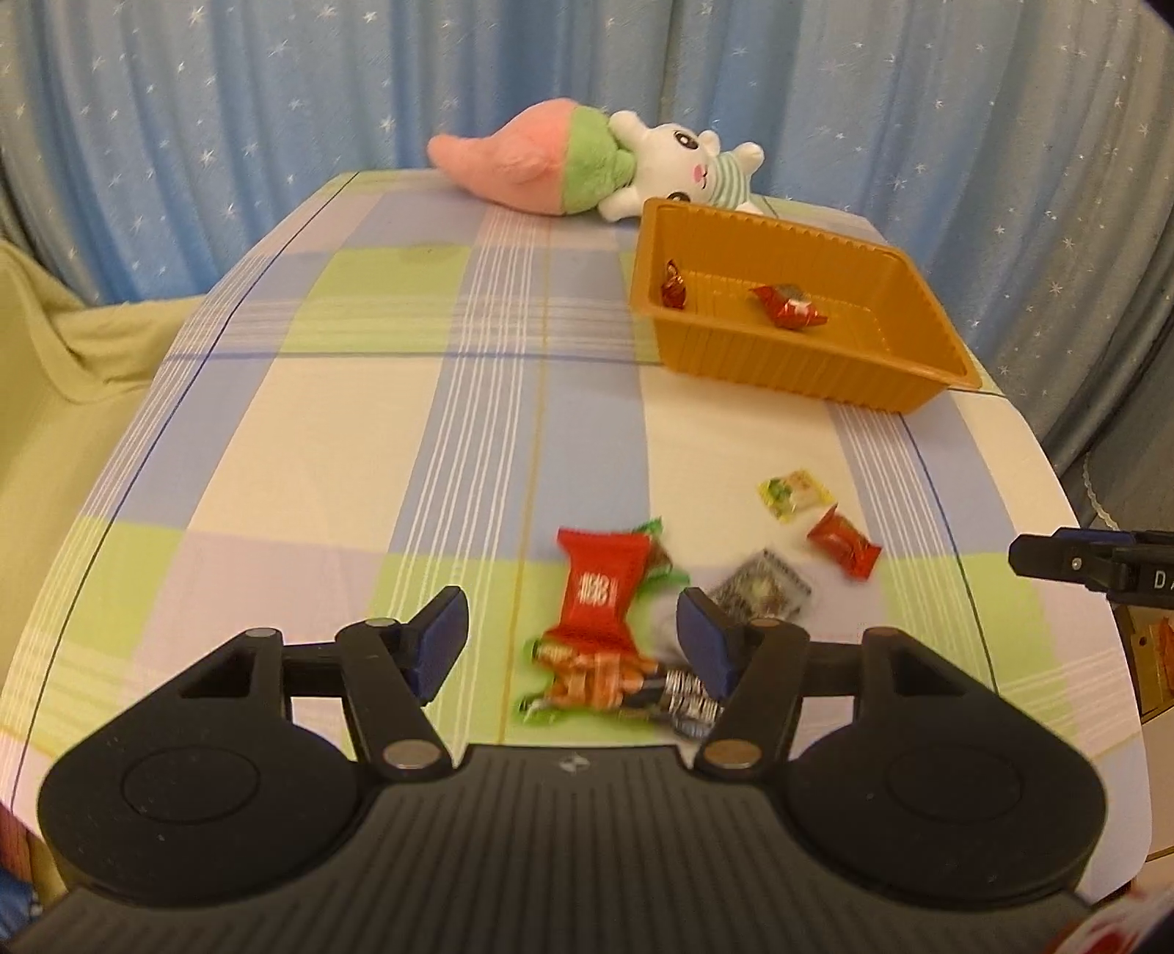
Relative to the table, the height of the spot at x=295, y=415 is 0.0 cm.
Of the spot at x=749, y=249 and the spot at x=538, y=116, the spot at x=749, y=249 is lower.
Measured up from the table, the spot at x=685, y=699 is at 2.9 cm.
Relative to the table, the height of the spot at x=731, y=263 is 1.9 cm.
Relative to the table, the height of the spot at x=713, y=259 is 2.0 cm.
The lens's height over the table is 26.5 cm.
